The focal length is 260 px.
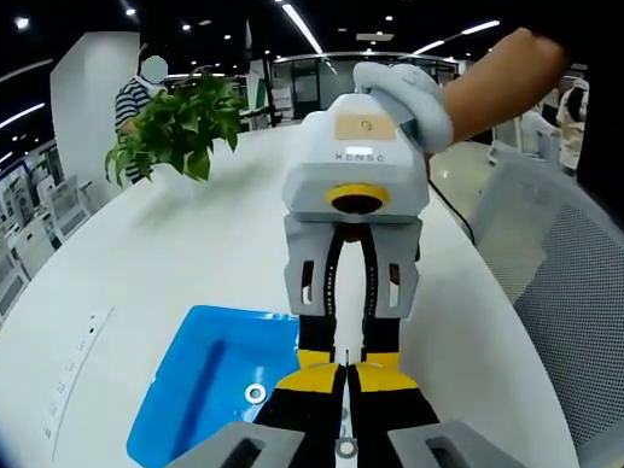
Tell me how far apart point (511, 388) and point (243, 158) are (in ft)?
3.492

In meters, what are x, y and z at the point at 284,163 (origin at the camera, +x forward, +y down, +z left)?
(0.829, -0.235, 0.096)

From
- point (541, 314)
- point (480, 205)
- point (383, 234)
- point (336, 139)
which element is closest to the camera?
point (336, 139)

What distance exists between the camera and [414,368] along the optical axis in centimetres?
19.8

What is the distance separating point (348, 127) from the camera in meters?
0.100

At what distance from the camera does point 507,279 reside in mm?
309

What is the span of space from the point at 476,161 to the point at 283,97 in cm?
461.6

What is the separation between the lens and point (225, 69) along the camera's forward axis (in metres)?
4.199

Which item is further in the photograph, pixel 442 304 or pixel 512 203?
pixel 512 203

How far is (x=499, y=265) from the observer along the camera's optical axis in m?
0.324

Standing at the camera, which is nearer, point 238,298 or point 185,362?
point 185,362

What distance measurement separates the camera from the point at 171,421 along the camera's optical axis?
0.154m

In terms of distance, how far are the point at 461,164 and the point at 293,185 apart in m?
3.708

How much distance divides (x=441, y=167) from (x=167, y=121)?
324.7 cm

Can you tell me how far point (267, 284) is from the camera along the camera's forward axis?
0.330 m

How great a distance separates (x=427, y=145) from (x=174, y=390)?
26.4cm

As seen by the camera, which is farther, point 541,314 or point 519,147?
point 519,147

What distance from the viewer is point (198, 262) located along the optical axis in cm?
39.1

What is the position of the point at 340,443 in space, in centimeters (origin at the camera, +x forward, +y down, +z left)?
(15.0, 16.4, -1.7)

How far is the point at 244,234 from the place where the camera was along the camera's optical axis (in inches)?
17.63

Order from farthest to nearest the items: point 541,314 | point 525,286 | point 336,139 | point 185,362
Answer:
point 525,286 > point 541,314 > point 185,362 > point 336,139

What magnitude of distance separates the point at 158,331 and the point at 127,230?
435mm

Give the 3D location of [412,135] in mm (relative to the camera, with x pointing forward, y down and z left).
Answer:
(112, -49, -48)
